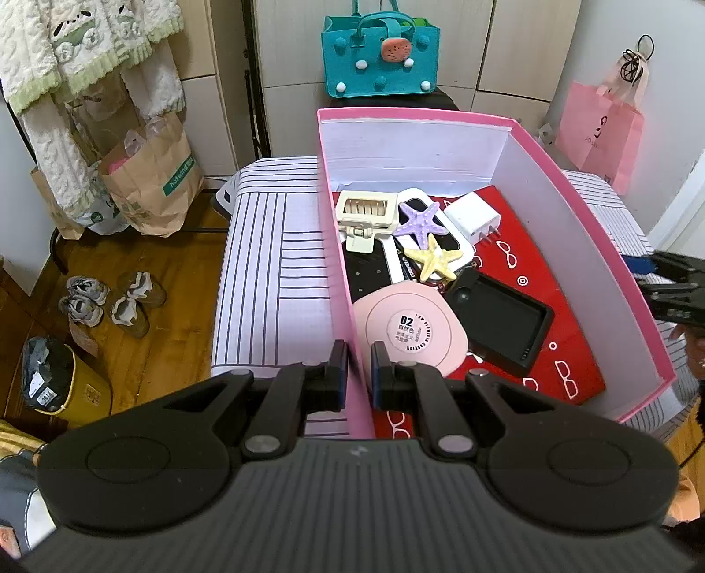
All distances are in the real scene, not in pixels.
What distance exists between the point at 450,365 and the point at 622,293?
0.479 ft

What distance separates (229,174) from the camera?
1255 millimetres

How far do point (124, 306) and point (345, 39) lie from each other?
1072mm

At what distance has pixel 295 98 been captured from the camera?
3.102 ft

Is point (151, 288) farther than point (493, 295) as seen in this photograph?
Yes

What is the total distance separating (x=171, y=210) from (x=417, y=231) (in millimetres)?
942

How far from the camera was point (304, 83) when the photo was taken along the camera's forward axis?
90.3cm

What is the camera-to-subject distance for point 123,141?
0.83 m

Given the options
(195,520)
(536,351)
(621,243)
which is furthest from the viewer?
(621,243)

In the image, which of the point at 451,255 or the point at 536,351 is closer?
the point at 536,351

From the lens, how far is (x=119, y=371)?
2.818 feet

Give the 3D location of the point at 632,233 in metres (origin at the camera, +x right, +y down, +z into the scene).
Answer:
(0.439, -0.061, 0.383)

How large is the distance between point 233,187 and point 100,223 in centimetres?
89.7

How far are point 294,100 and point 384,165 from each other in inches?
31.33

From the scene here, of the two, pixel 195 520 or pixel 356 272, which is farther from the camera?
pixel 356 272

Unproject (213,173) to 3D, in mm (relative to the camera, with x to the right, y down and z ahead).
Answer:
(-596, -413, 1248)

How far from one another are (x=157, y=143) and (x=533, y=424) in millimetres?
1096

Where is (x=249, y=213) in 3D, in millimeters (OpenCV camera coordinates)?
(-116, -63, 342)

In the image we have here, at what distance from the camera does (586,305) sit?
0.751 ft

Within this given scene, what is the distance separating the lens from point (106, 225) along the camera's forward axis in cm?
93.1

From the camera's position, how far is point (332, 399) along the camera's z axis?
97 mm

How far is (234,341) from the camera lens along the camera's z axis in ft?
0.84

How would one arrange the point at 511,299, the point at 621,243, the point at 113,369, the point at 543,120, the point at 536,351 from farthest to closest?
the point at 543,120, the point at 113,369, the point at 621,243, the point at 511,299, the point at 536,351
